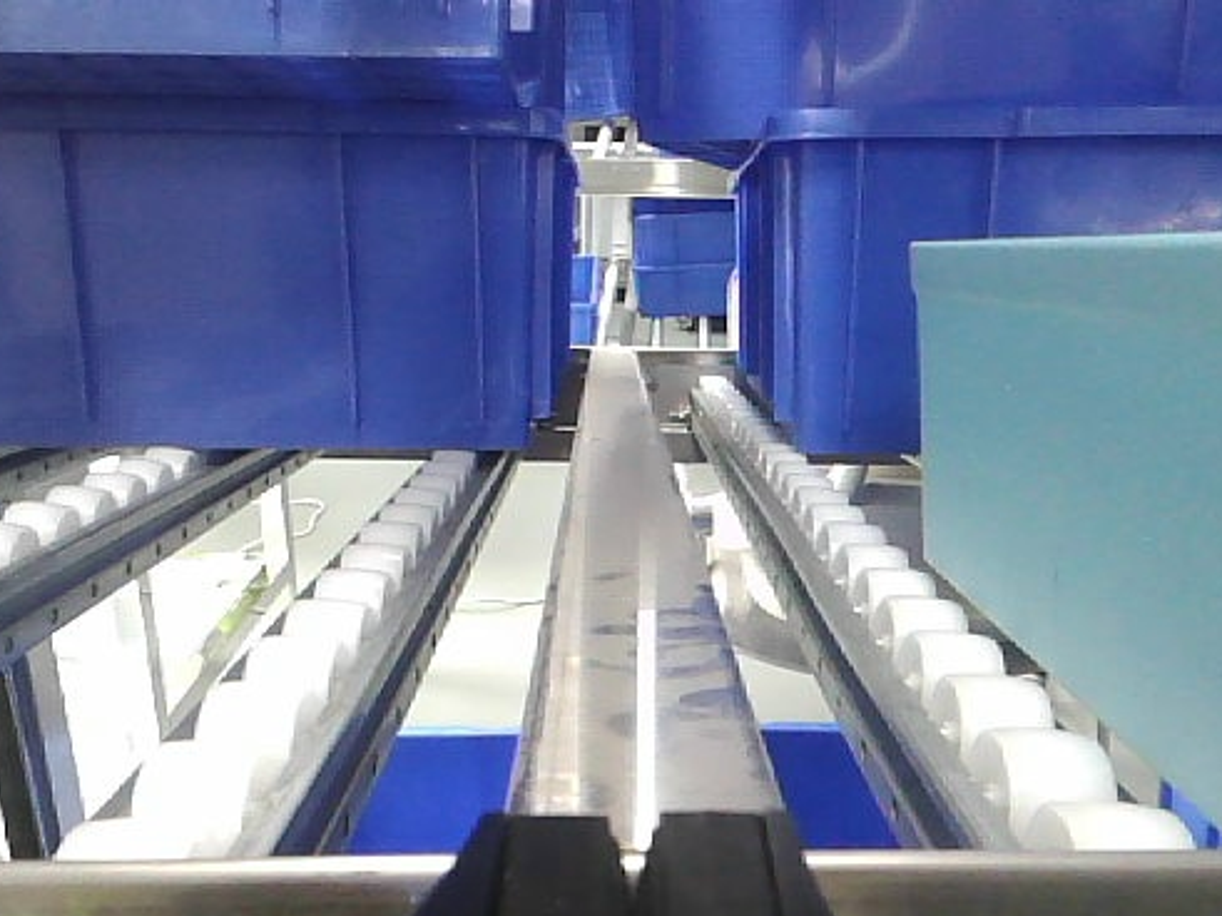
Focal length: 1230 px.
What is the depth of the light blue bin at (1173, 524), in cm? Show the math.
Actual size ≈ 11.2 cm
Opposite edges: (1173, 237), (1173, 780)
Apparent size = 780 - 237 = 543 px
Depth = focal length × actual size / apparent size = 1230 × 11.2 / 543 = 25.4 cm
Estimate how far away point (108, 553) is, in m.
0.533
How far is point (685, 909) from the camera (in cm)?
9.0
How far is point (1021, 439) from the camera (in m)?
0.349
